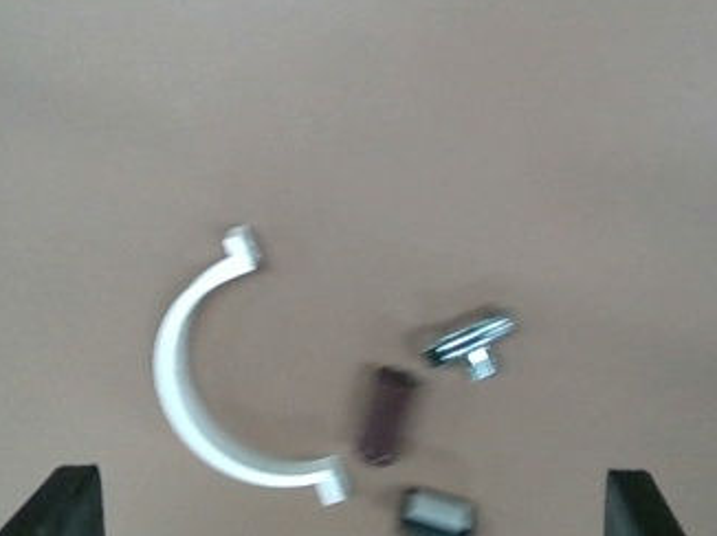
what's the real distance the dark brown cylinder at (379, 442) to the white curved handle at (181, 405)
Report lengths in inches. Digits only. 5.5
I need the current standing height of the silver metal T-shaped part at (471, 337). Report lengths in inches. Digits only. 0.7
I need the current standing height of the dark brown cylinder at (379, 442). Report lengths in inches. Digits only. 1.0
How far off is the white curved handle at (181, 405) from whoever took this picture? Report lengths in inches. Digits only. 23.0
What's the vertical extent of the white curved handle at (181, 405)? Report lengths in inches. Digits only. 0.8
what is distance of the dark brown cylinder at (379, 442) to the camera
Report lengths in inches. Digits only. 22.4
